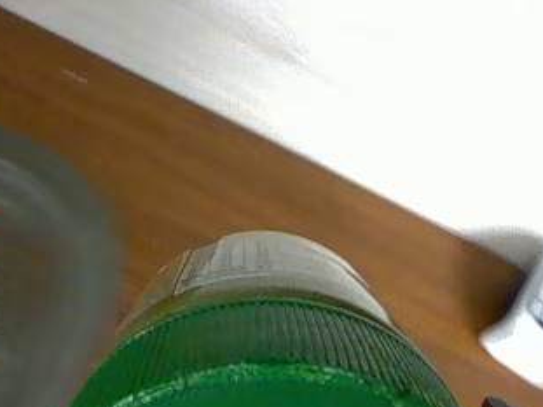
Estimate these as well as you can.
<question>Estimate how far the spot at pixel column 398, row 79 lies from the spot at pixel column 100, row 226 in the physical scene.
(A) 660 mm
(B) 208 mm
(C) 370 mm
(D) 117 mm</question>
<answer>(C)</answer>
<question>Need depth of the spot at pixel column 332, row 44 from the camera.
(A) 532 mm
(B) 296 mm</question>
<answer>(A)</answer>
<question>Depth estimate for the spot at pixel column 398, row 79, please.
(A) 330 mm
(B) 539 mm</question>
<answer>(B)</answer>
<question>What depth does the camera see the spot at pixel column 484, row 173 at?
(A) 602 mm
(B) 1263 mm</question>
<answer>(A)</answer>
